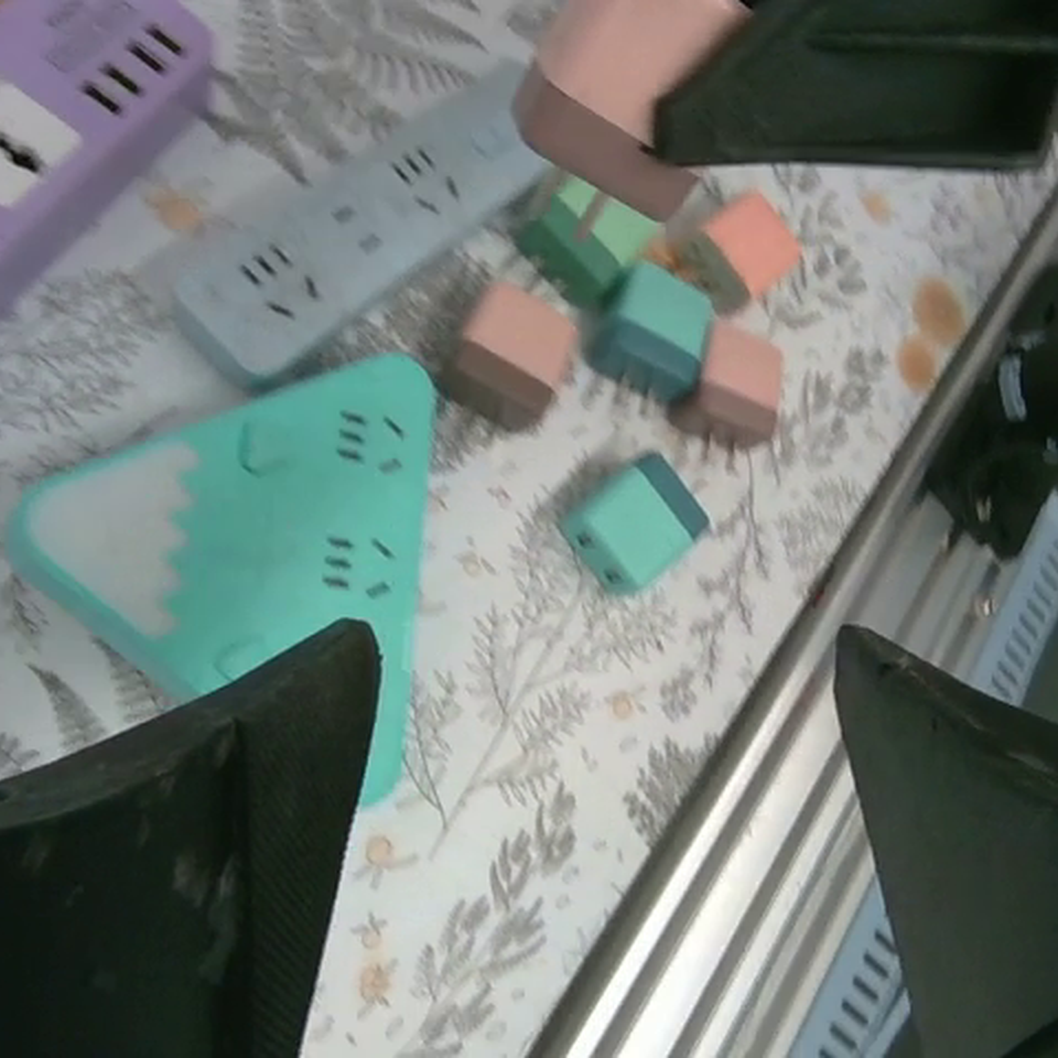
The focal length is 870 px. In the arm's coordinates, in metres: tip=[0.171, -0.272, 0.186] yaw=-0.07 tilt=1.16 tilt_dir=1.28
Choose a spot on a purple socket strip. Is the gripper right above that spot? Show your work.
Purple socket strip: pixel (47, 109)
Going straight down, the gripper lands at: (402, 685)
Gap right in the image ~ -0.122 m
Gap up in the image ~ 0.169 m
Image right, in the arm's axes = (cos(yaw), sin(yaw)) = (cos(-0.07), sin(-0.07)) = (0.998, -0.070)
Image up, in the arm's axes = (-sin(yaw), cos(yaw)) = (0.070, 0.998)
Move = gap right * image right + gap up * image up = -0.122 * (0.998, -0.070) + 0.169 * (0.070, 0.998) = (-0.110, 0.177) m
Target = tip + move = (0.171, -0.272) + (-0.110, 0.177) = (0.061, -0.095) m
Length of the move = sqrt((-0.110)**2 + 0.177**2) = 0.208 m
Lined up (within 0.02 m)? 0.208 >= 0.02, so no
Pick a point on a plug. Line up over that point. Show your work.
Plug: pixel (611, 56)
Going straight down, the gripper lands at: (402, 685)
Gap right in the image ~ -0.002 m
Gap up in the image ~ 0.114 m
Image right, in the arm's axes = (cos(yaw), sin(yaw)) = (cos(-0.07), sin(-0.07)) = (0.998, -0.070)
Image up, in the arm's axes = (-sin(yaw), cos(yaw)) = (0.070, 0.998)
Move = gap right * image right + gap up * image up = -0.002 * (0.998, -0.070) + 0.114 * (0.070, 0.998) = (0.006, 0.114) m
Target = tip + move = (0.171, -0.272) + (0.006, 0.114) = (0.177, -0.158) m
Length of the move = sqrt(0.006**2 + 0.114**2) = 0.114 m
Lined up before the move (within 0.02 m)? 0.114 >= 0.02, so no
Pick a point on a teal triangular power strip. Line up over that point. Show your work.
Teal triangular power strip: pixel (210, 545)
Going straight down, the gripper lands at: (402, 685)
Gap right in the image ~ -0.063 m
Gap up in the image ~ 0.037 m
Image right, in the arm's axes = (cos(yaw), sin(yaw)) = (cos(-0.07), sin(-0.07)) = (0.998, -0.070)
Image up, in the arm's axes = (-sin(yaw), cos(yaw)) = (0.070, 0.998)
Move = gap right * image right + gap up * image up = -0.063 * (0.998, -0.070) + 0.037 * (0.070, 0.998) = (-0.060, 0.041) m
Target = tip + move = (0.171, -0.272) + (-0.060, 0.041) = (0.111, -0.231) m
Length of the move = sqrt((-0.060)**2 + 0.041**2) = 0.073 m
Lined up before the move (within 0.02 m)? 0.073 >= 0.02, so no
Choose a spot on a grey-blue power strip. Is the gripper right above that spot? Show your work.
Grey-blue power strip: pixel (278, 287)
Going straight down, the gripper lands at: (402, 685)
Gap right in the image ~ -0.050 m
Gap up in the image ~ 0.129 m
Image right, in the arm's axes = (cos(yaw), sin(yaw)) = (cos(-0.07), sin(-0.07)) = (0.998, -0.070)
Image up, in the arm's axes = (-sin(yaw), cos(yaw)) = (0.070, 0.998)
Move = gap right * image right + gap up * image up = -0.050 * (0.998, -0.070) + 0.129 * (0.070, 0.998) = (-0.041, 0.132) m
Target = tip + move = (0.171, -0.272) + (-0.041, 0.132) = (0.130, -0.140) m
Length of the move = sqrt((-0.041)**2 + 0.132**2) = 0.138 m
Lined up (within 0.02 m)? 0.138 >= 0.02, so no
